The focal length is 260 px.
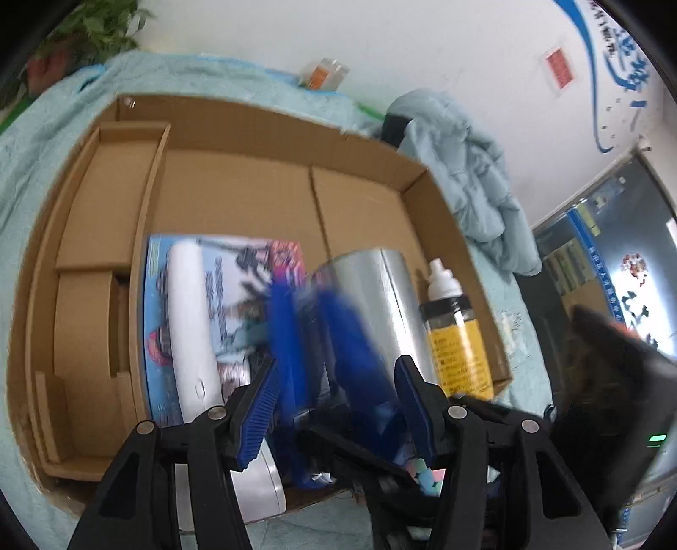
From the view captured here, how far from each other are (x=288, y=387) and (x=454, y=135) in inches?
21.15

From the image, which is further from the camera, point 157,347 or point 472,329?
point 472,329

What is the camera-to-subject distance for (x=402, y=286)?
208 mm

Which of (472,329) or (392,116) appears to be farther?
(392,116)

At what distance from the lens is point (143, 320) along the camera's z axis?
0.146m

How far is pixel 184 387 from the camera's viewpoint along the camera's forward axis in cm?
11.4

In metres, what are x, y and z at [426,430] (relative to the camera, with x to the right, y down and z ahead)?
(0.028, 0.044, 0.072)

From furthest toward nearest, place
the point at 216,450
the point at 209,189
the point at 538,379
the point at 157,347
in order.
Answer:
the point at 538,379 → the point at 209,189 → the point at 157,347 → the point at 216,450

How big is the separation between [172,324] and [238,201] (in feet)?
0.640

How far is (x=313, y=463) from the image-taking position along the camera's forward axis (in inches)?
5.18

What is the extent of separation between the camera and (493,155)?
470 millimetres

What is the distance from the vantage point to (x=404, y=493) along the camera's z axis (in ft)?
0.271

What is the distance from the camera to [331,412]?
0.488 feet

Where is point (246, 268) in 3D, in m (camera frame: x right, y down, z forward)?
(-0.075, -0.020, 0.205)

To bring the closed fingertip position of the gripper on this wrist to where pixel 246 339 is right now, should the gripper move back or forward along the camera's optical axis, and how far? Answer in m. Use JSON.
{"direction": "forward", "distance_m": 0.052}

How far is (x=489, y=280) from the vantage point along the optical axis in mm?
550

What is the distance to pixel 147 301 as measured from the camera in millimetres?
150

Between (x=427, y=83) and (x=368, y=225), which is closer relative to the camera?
(x=368, y=225)

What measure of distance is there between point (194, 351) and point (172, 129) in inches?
11.00

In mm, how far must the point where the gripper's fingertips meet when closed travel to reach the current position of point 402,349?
74

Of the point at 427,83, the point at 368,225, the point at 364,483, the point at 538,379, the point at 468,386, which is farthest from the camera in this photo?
the point at 427,83

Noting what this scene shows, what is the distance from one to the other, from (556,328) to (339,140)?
277.7 cm

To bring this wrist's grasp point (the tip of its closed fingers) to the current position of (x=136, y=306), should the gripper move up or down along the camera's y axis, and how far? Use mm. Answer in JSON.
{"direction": "up", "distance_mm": 27}

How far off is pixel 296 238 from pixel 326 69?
24.36 inches

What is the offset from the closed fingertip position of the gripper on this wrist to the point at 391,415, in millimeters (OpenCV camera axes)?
(30, 34, 3)

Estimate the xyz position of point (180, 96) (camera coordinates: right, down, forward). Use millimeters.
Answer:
(-177, -222, 189)

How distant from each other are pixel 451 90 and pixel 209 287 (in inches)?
43.15
